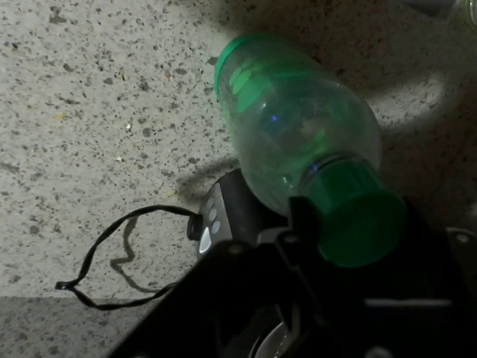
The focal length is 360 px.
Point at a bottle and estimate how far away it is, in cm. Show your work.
Pixel: (302, 126)
Edges: (242, 171), (378, 124)
Span in pixels = √((378 - 242)² + (171 - 124)²) = 144 px
True span ≈ 7.8 cm
Distance from the camera = focal length × true span / span in pixels = 360 × 7.8 / 144 = 19.5 cm
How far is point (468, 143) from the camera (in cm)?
48.3
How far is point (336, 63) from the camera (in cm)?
38.2
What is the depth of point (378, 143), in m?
0.195
